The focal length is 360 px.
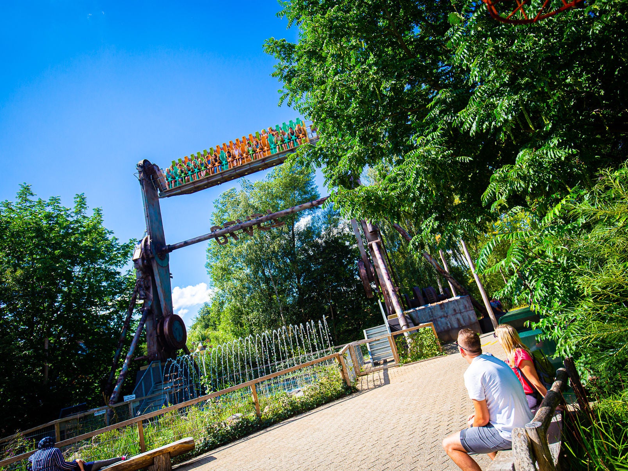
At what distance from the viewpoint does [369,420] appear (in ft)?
20.7

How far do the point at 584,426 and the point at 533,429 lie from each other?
4.78ft

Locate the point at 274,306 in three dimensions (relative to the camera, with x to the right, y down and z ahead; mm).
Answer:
(-3100, 5497, 27992)

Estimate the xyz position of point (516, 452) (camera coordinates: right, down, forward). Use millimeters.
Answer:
(1191, 1280, 2184)

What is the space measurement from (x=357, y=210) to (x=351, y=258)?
1027 inches

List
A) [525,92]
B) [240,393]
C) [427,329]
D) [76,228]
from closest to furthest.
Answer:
[525,92] → [240,393] → [427,329] → [76,228]

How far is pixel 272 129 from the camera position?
17.7 metres

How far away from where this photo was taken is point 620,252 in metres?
3.17

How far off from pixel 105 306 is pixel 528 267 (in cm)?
2248

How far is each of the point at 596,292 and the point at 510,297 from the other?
4.66 ft

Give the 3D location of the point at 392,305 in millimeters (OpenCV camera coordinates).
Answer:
(3232, 2884, 15179)

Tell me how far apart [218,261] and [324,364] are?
22002 millimetres

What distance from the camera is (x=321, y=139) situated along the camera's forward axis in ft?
23.6

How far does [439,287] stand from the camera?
25.8m

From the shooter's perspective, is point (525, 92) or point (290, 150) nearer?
point (525, 92)

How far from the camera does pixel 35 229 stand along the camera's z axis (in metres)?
18.9

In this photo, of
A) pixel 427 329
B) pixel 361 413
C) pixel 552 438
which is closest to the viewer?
pixel 552 438

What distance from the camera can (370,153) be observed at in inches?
249

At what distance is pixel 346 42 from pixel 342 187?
8.12 ft

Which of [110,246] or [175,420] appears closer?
[175,420]

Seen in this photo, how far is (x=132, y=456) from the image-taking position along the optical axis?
7.02m

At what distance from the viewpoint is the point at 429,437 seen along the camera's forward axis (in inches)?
185

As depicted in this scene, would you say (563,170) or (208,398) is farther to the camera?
(208,398)
